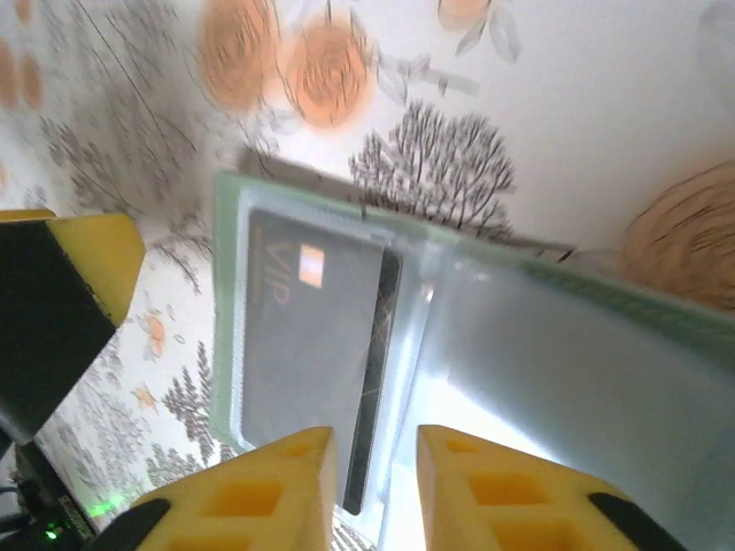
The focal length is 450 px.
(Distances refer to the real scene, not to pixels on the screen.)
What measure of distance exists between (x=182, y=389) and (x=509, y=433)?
0.153 metres

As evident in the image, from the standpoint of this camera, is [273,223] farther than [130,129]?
No

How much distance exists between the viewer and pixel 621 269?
0.089 meters

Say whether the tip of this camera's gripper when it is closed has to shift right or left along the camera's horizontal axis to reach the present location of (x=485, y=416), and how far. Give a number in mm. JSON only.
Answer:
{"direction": "right", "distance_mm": 27}

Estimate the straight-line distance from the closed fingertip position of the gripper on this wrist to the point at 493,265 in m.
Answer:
0.047

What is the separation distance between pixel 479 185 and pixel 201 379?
0.146m

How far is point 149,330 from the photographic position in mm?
211

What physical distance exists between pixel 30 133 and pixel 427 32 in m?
0.261

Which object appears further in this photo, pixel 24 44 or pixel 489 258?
pixel 24 44

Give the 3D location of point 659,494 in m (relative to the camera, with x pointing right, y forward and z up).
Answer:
(0.058, 0.089, -0.044)

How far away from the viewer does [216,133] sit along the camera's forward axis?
156 millimetres

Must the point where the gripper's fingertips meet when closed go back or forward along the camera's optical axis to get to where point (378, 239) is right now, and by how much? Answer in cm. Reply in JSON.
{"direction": "forward", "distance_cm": 2.7}

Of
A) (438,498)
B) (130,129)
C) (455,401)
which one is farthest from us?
(130,129)

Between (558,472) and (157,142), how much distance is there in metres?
0.180

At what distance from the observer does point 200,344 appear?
0.611 feet

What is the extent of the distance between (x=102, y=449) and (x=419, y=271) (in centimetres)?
26.6

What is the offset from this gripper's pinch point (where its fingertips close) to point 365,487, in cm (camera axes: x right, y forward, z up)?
(-0.3, 4.7, -3.1)

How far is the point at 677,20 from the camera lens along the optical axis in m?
0.077

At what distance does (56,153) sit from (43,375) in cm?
17.5

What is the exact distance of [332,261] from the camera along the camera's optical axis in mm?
132

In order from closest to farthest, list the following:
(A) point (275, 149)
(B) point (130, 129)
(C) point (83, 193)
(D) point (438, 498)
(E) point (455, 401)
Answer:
(D) point (438, 498)
(E) point (455, 401)
(A) point (275, 149)
(B) point (130, 129)
(C) point (83, 193)

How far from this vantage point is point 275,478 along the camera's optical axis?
0.070 metres

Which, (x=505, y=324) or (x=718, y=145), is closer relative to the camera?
(x=718, y=145)

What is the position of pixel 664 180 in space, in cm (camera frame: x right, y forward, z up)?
(5.4, 8.2, 1.7)

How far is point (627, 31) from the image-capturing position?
0.081 meters

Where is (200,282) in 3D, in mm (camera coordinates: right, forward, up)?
(-68, 178, -3)

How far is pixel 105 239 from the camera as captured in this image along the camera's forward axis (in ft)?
0.441
